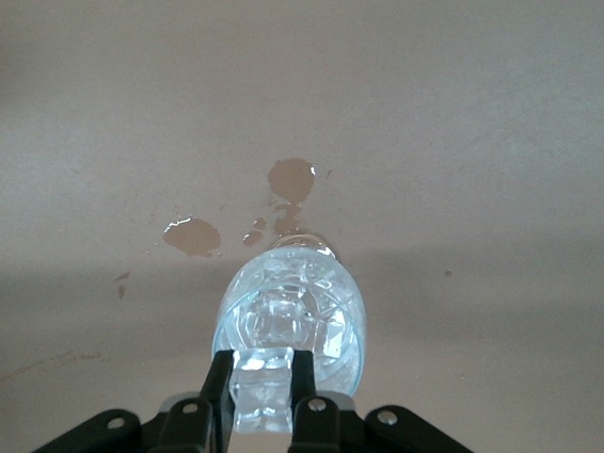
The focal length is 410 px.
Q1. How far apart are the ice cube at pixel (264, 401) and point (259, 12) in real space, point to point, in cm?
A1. 32.7

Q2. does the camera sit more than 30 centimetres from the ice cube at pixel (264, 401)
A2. no

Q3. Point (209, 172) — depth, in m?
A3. 0.364

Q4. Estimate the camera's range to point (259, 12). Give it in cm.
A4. 35.4

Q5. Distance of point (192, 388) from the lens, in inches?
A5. 14.9

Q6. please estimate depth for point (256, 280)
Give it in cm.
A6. 20.0

